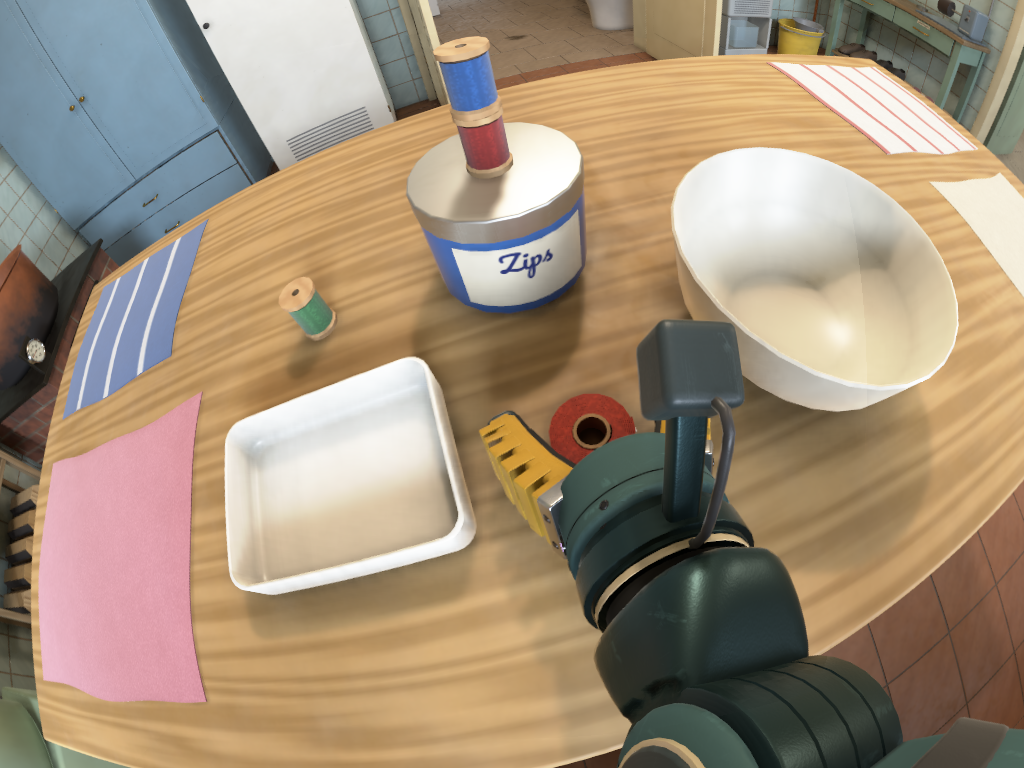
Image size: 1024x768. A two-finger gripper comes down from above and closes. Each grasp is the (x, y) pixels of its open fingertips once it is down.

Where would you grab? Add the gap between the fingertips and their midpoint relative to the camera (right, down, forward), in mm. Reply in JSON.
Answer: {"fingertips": [[290, 337], [338, 295]], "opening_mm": 53, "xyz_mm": [-162, -55, 342]}

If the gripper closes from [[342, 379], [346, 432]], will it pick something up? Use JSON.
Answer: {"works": true}

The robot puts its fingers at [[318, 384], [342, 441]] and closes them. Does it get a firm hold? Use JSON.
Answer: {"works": true}

